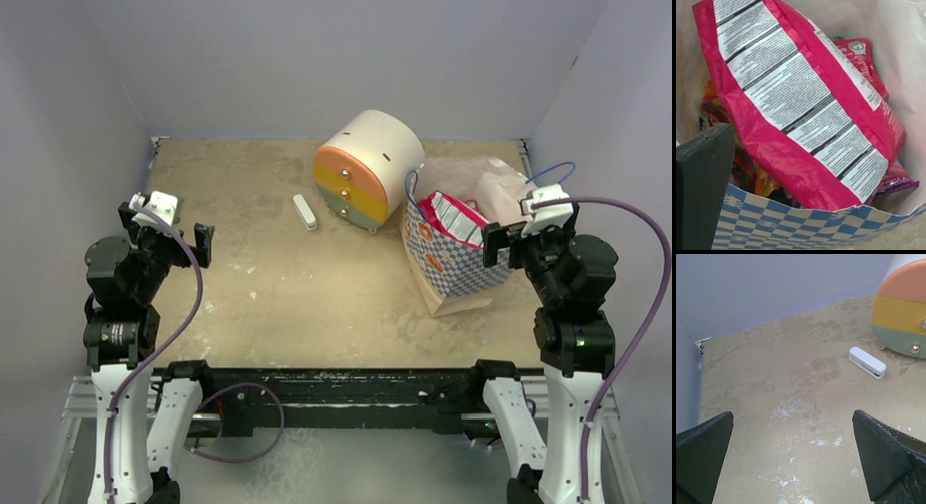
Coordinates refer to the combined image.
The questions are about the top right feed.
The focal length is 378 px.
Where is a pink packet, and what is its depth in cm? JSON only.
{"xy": [794, 94], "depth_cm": 31.2}
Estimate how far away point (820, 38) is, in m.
0.342
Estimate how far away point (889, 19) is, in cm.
39.3
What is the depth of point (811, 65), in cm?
32.2
